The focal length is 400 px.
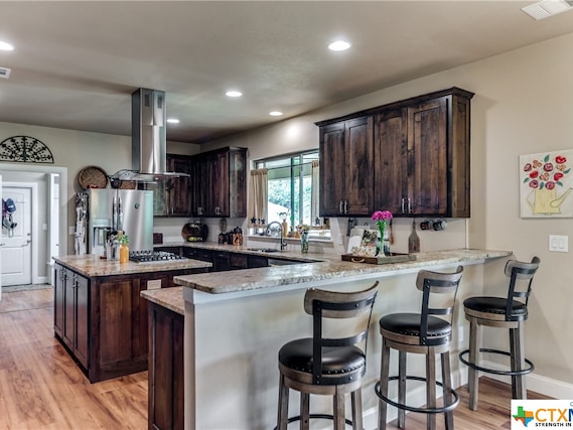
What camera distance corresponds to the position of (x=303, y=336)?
2.33 meters

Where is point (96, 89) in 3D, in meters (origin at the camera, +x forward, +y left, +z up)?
(4.07, 1.98, 1.31)

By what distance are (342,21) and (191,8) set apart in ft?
3.30

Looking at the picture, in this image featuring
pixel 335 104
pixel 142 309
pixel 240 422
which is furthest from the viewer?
pixel 335 104

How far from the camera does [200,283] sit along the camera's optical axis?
1.87 m

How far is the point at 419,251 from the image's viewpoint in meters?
3.92

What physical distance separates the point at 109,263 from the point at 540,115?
13.1ft

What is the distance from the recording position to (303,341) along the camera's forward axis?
6.78 feet

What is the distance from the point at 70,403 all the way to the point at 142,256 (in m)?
1.51

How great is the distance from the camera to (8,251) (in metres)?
7.59

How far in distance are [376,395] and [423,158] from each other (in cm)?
204

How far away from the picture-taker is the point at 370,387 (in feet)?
8.66

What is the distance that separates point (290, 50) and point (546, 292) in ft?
9.13

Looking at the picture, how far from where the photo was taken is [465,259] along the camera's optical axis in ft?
9.88

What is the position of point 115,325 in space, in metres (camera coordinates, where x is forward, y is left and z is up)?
(3.37, 1.47, -0.95)

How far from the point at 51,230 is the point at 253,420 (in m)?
7.51

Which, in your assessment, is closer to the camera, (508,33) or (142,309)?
(508,33)

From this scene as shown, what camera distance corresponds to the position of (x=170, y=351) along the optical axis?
7.09 feet

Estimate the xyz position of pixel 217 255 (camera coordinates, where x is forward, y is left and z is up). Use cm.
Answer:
(576, 102, -59)

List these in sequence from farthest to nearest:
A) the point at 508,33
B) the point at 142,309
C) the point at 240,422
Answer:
the point at 142,309 > the point at 508,33 > the point at 240,422

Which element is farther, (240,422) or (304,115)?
(304,115)

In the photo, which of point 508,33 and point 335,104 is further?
point 335,104

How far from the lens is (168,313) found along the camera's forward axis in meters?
2.17
